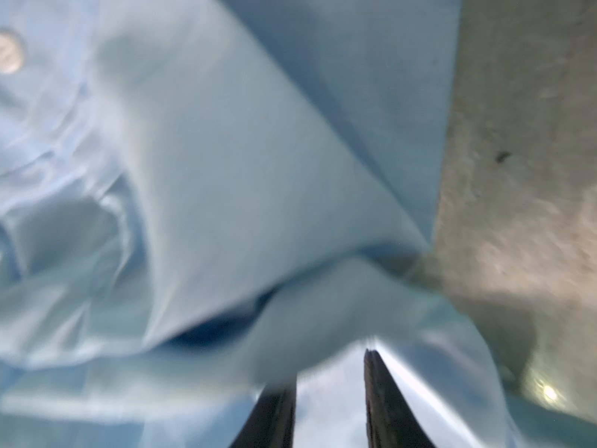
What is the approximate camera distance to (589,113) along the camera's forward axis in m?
0.067

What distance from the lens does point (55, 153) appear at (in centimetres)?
10.2

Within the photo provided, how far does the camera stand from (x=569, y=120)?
69mm

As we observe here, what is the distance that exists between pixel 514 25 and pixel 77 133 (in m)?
0.147

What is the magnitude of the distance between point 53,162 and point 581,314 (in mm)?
204

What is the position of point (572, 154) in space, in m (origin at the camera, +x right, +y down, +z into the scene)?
(0.089, -0.021, 0.071)

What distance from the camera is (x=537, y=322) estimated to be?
0.289 ft

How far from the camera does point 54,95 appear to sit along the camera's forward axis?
0.309 ft

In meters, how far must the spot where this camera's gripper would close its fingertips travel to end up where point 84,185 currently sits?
0.109

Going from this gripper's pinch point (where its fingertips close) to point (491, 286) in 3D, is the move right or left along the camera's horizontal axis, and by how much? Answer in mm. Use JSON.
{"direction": "right", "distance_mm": 64}

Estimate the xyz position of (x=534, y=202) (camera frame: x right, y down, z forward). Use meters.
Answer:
(0.082, -0.007, 0.078)

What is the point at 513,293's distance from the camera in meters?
0.088

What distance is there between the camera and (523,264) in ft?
0.276

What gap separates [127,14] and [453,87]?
10.0cm

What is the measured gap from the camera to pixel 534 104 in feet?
0.232

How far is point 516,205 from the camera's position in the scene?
0.080m

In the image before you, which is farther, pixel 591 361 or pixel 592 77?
pixel 591 361

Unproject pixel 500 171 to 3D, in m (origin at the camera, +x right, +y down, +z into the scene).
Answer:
(0.070, -0.017, 0.079)

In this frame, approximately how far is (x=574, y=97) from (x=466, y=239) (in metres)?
0.052

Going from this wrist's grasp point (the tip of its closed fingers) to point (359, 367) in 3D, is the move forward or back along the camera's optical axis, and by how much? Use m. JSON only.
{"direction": "forward", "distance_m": 0.039}

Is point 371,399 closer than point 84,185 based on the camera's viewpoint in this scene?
Yes

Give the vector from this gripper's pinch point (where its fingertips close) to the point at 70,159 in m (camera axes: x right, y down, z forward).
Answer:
(-0.093, -0.071, 0.008)

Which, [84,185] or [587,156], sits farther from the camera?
[84,185]

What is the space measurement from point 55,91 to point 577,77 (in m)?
0.166

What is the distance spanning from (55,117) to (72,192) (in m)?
0.024
